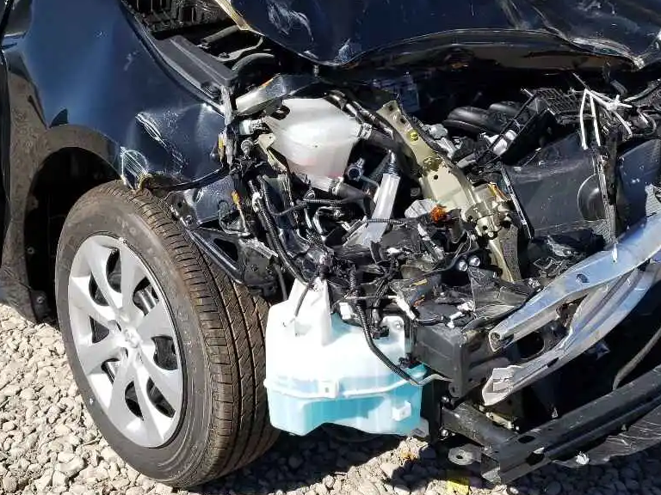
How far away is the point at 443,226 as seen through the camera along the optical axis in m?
2.62

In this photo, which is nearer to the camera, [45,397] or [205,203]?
[205,203]

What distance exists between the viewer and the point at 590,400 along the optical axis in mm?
2770

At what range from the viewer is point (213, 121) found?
104 inches

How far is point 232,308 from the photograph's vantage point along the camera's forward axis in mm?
2638

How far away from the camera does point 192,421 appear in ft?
8.98

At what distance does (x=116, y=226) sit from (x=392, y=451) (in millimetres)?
1064

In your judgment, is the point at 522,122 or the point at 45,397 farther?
the point at 45,397

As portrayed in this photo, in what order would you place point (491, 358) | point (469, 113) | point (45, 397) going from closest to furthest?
point (491, 358) < point (469, 113) < point (45, 397)

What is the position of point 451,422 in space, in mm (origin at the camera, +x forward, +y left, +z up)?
(2583, -274, -402)

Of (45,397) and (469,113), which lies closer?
(469,113)

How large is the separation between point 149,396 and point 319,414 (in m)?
0.63

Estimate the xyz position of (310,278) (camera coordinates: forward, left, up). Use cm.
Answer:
(247, 5, -7)

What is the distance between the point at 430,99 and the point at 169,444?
45.2 inches

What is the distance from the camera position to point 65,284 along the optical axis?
3076 millimetres

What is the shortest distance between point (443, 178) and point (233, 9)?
668mm

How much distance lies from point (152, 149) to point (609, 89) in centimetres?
134

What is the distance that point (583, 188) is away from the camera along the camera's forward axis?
2766 millimetres

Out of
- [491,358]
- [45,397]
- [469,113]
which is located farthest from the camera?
[45,397]

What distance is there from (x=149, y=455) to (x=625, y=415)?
1.21 meters

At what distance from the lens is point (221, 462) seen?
2781 millimetres

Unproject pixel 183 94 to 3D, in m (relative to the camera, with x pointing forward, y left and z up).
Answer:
(2.70, 0.37, 0.38)

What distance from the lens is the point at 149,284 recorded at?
9.29 ft
